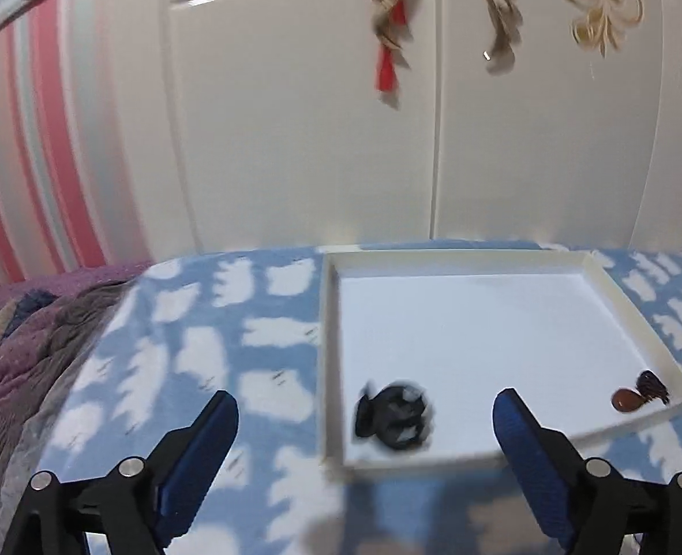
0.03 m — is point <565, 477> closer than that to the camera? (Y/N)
N
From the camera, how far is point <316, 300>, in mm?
Point <316, 300> appears at a camera distance of 360 mm.
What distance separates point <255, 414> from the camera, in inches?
The distance between the lens and point <255, 414> is 9.8 in.
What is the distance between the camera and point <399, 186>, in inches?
Measured from the camera, point <399, 186> is 16.8 in away.
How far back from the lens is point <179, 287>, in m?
The depth of point <179, 287> is 0.388 m.
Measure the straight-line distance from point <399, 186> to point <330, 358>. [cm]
Measured in 3D, the distance from point <399, 186> to point <330, 358> is 24.1 cm.
